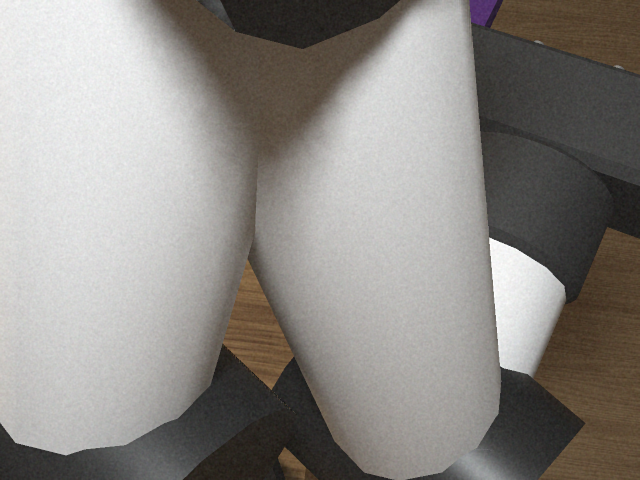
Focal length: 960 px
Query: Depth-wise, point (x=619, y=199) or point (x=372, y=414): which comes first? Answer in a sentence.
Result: Checking point (x=619, y=199) against point (x=372, y=414), the one with less depth is point (x=372, y=414).
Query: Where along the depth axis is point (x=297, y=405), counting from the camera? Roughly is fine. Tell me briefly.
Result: By my estimate, point (x=297, y=405) is 35 centimetres from the camera.
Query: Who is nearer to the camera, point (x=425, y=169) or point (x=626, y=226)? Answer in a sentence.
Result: Between point (x=425, y=169) and point (x=626, y=226), the one that comes first in depth is point (x=425, y=169).
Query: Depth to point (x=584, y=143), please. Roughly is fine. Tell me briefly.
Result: The camera sees point (x=584, y=143) at a depth of 37 centimetres.
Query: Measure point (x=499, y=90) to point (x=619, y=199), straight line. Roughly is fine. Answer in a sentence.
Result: In the real scene, point (x=499, y=90) and point (x=619, y=199) are separated by 6 centimetres, point to point.
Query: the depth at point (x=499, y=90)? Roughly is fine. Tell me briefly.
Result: Measured from the camera, point (x=499, y=90) is 39 centimetres away.
